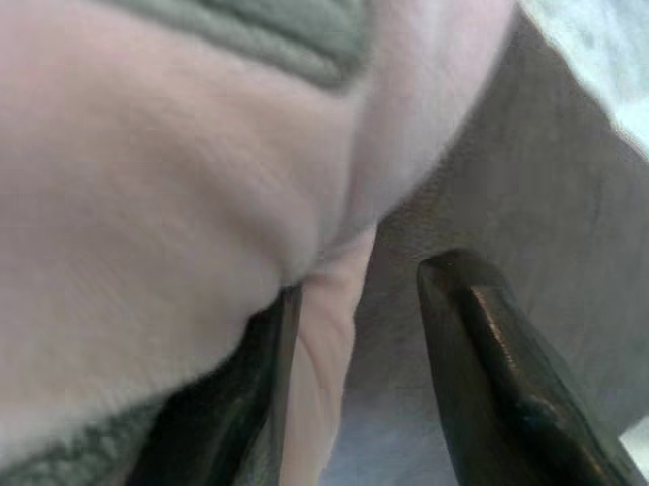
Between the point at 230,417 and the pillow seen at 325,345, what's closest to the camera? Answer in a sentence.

Between the point at 230,417 and the pillow seen at 325,345, the one closer to the camera is the point at 230,417.

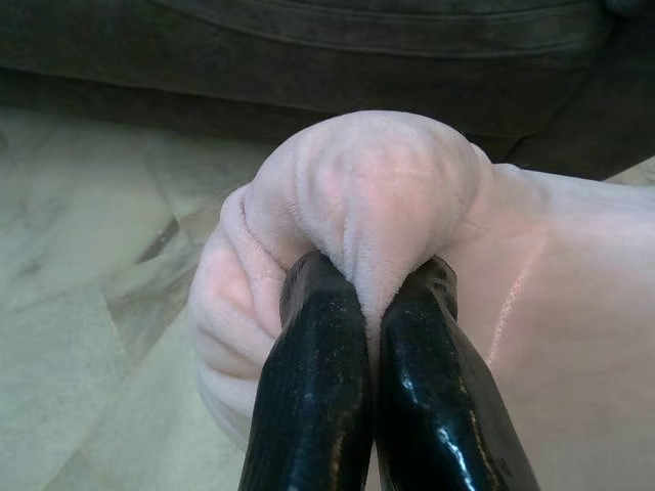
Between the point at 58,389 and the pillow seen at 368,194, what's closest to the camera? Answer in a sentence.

Between the point at 58,389 and the pillow seen at 368,194, the one closer to the camera is the pillow seen at 368,194.

